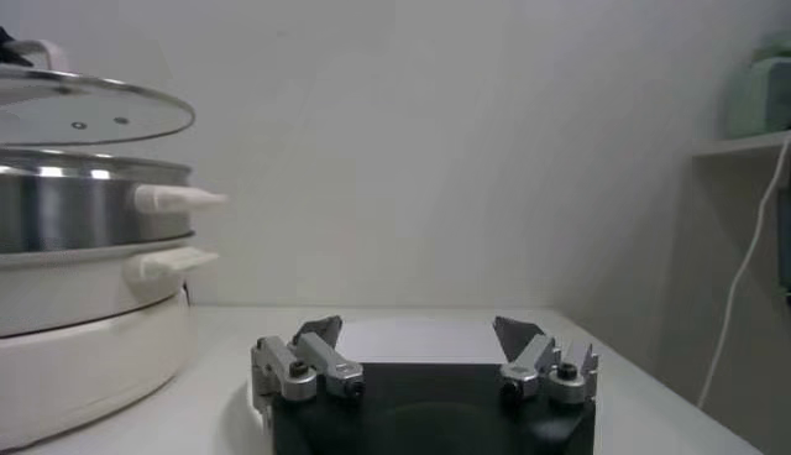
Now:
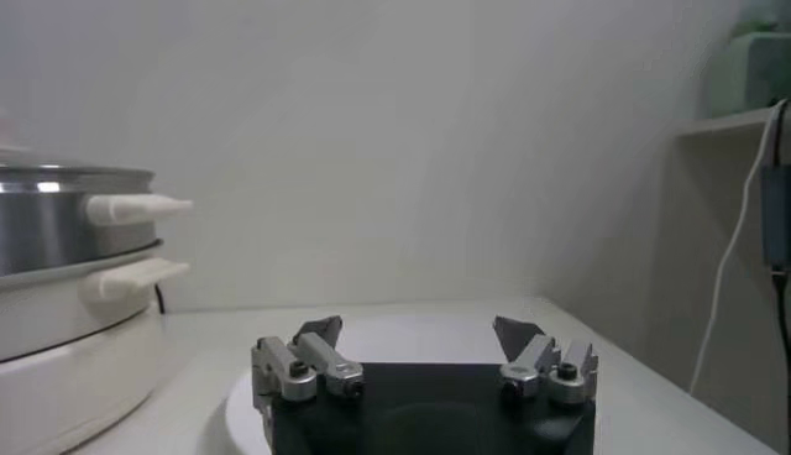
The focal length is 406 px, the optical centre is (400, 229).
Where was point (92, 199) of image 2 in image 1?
[139, 188]
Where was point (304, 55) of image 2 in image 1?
[333, 63]
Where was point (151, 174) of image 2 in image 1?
[190, 170]
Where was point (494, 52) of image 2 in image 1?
[516, 67]
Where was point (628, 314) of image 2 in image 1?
[639, 330]
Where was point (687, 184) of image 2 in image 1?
[703, 204]
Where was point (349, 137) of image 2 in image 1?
[371, 144]
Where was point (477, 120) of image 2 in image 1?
[496, 132]
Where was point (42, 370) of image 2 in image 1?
[86, 340]
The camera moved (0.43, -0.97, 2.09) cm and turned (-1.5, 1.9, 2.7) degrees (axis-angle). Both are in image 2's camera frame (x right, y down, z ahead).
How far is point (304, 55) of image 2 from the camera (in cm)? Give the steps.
Match in image 1: (333, 63)
Lens distortion: small
Corrected for the turn = (333, 63) rotated by (1.5, -1.9, -2.7) degrees = (310, 53)
Shift in x = 310 - 304 = 6 px, too small to triangulate
Depth by eye ≈ 63.5 cm
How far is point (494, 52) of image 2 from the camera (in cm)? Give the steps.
Match in image 1: (516, 67)
Lens distortion: small
Corrected for the turn = (516, 67) rotated by (1.5, -1.9, -2.7) degrees = (495, 51)
Shift in x = 495 - 494 = 1 px, too small to triangulate
Depth by eye ≈ 66.1 cm
